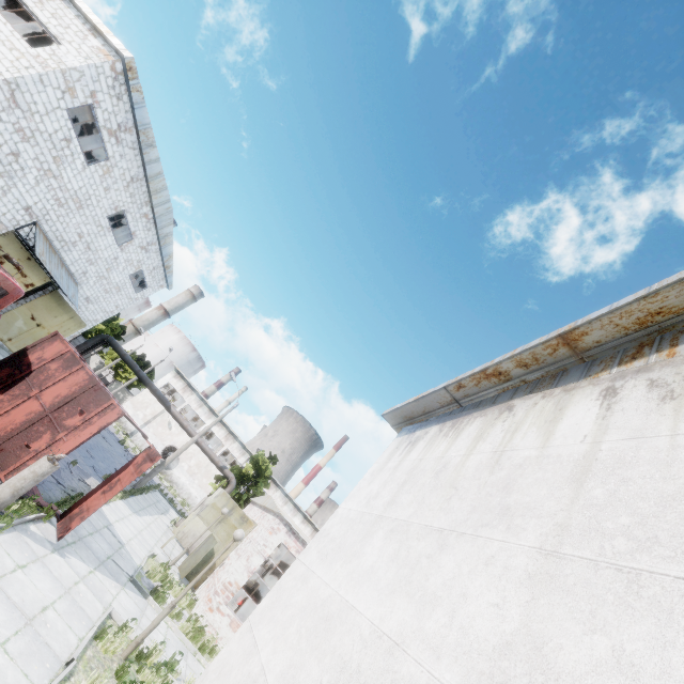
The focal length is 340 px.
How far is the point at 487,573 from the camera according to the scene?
3.42 meters

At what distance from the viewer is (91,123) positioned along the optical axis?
19.4m

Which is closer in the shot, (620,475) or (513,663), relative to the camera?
(513,663)

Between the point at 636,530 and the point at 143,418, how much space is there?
51.8m

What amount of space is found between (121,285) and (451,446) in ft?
88.6

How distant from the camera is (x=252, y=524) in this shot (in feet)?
62.1

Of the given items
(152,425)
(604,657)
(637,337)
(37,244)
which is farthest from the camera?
(152,425)

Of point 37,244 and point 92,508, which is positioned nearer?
point 92,508

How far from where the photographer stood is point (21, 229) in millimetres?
16344

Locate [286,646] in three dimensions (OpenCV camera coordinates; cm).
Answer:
(-80, 441, 496)

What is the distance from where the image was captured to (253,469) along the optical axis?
1299 inches

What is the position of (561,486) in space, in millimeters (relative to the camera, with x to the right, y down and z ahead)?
(2332, 1537, 3631)

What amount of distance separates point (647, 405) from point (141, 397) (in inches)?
2062

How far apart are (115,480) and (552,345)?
12.2 meters

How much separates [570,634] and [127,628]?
10.3 meters

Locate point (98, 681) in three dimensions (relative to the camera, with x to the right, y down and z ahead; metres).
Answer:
(-4.47, 6.24, 6.29)

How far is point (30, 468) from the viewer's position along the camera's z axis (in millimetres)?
8031

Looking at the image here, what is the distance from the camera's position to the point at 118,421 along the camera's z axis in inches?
1734

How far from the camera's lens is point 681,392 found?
348cm

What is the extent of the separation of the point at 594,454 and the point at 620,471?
0.40 metres

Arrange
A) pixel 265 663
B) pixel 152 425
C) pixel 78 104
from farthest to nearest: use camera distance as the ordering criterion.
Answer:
pixel 152 425
pixel 78 104
pixel 265 663

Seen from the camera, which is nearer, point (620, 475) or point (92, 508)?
point (620, 475)

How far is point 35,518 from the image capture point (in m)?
9.12
